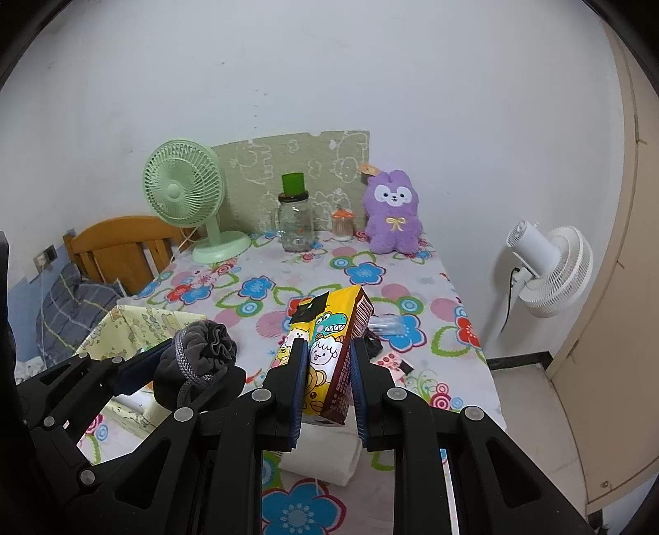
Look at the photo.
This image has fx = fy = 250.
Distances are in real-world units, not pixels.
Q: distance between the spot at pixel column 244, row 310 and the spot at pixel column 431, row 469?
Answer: 0.434 m.
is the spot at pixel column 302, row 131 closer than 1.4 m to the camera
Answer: Yes.
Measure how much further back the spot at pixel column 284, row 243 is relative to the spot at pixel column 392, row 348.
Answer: 0.261 m.
